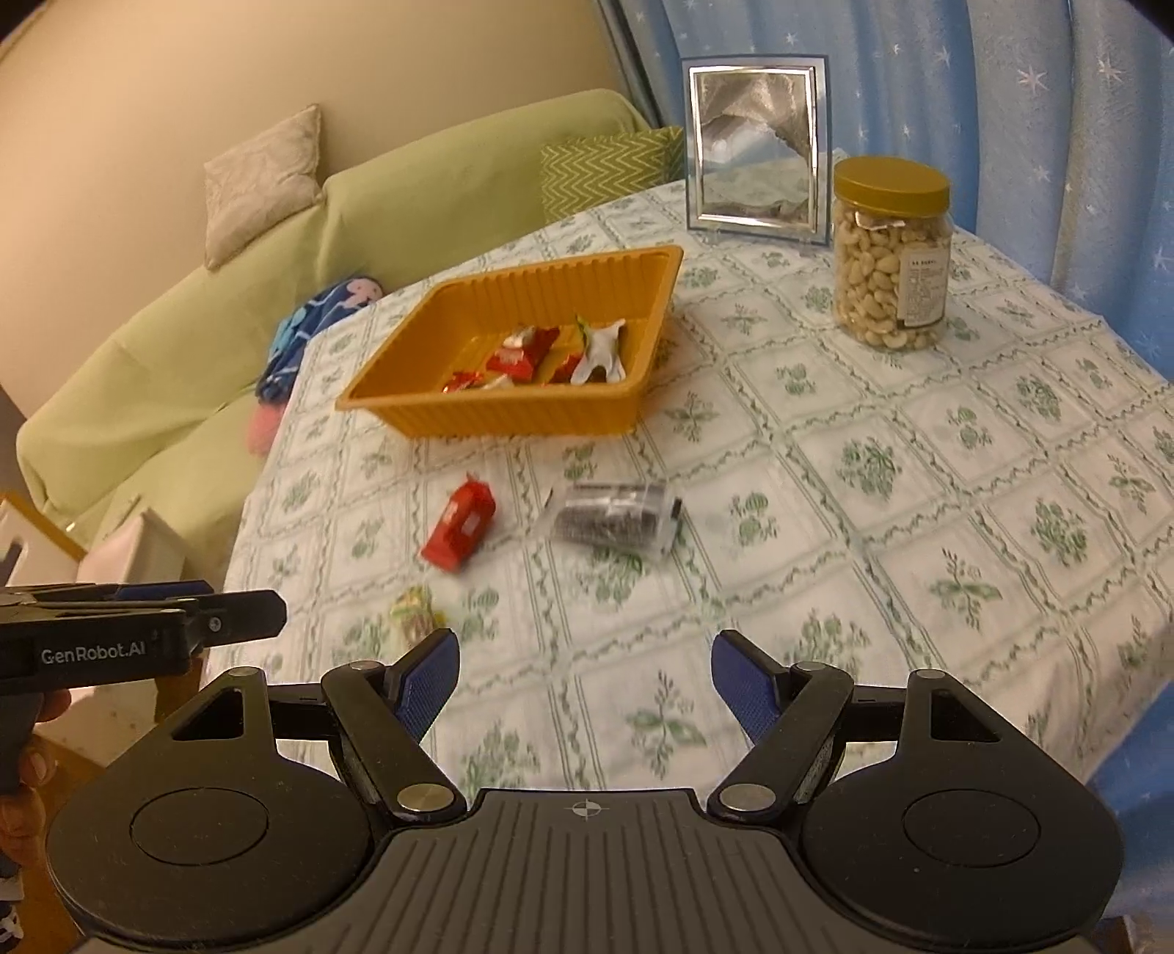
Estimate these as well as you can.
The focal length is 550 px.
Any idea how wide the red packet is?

It's about 33 mm across.

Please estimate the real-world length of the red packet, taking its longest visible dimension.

Roughly 66 mm.

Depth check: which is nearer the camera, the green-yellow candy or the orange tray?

The green-yellow candy is the nearer one.

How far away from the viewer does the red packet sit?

Close to 351 mm.

